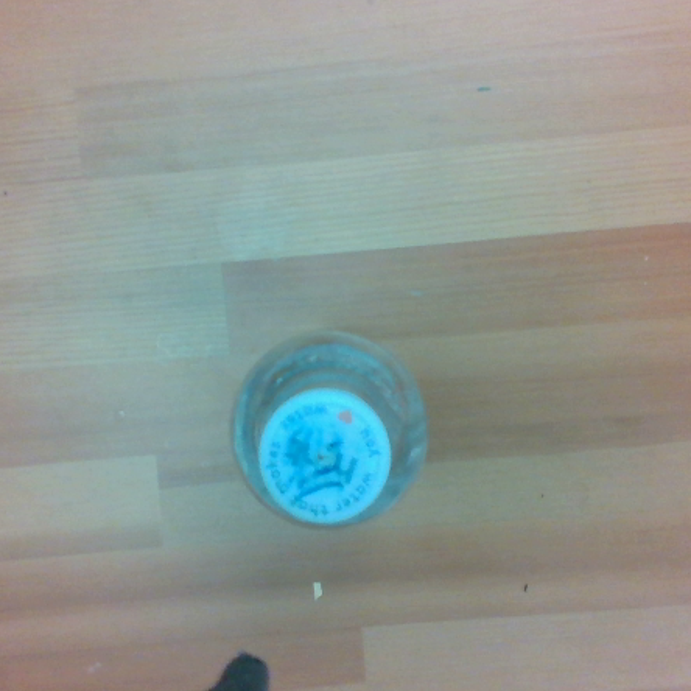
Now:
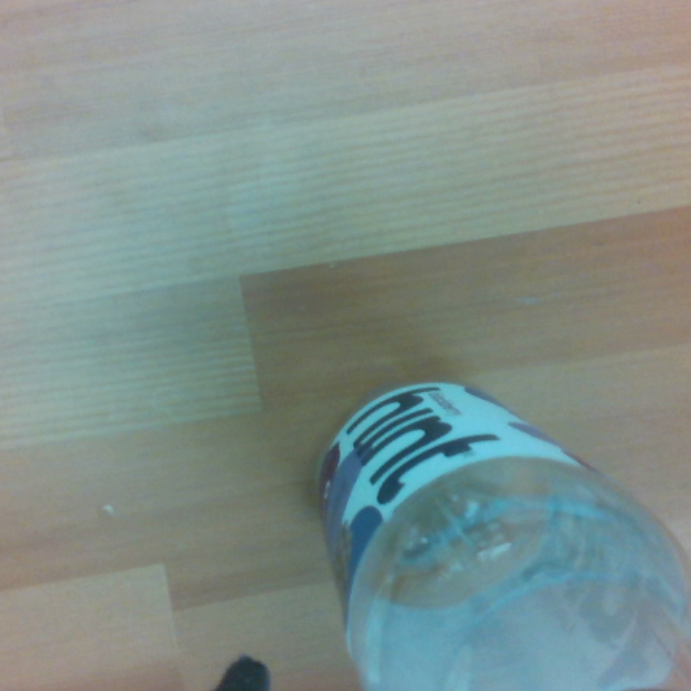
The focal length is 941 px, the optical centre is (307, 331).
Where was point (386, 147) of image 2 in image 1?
[325, 184]
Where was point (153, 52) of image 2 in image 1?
[177, 115]
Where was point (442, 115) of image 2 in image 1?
[363, 166]
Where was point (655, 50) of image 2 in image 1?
[509, 131]
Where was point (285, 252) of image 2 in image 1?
[253, 249]
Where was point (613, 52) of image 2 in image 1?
[480, 131]
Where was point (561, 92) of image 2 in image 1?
[443, 155]
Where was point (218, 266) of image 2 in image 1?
[208, 255]
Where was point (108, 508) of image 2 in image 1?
[121, 412]
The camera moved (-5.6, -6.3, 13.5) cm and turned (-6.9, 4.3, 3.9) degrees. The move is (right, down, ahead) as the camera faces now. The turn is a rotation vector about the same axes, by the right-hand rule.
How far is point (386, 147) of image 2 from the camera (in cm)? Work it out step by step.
In image 1: (325, 184)
Lens distortion: small
Without the rotation = (325, 184) rotated by (6.9, -4.3, -3.9) degrees = (240, 66)
Parallax in x = 240 - 386 = -146 px
Pixels from centre = 240 - 307 = -67 px
Depth = (focal length * move right - pixels from centre * move ahead) / parallax = (941 * (-5.6) - (-67) * 13.5) / (-146) = (-5269.6 - (-904.5)) / (-146) = -4365.1 / (-146) = 29.9 cm
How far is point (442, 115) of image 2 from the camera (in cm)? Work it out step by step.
In image 1: (363, 166)
Lens distortion: small
Without the rotation = (363, 166) rotated by (6.9, -4.3, -3.9) degrees = (277, 45)
Parallax in x = 277 - 442 = -165 px
Pixels from centre = 277 - 307 = -30 px
Depth = (focal length * move right - pixels from centre * move ahead) / parallax = (941 * (-5.6) - (-30) * 13.5) / (-165) = (-5269.6 - (-405)) / (-165) = -4864.6 / (-165) = 29.5 cm
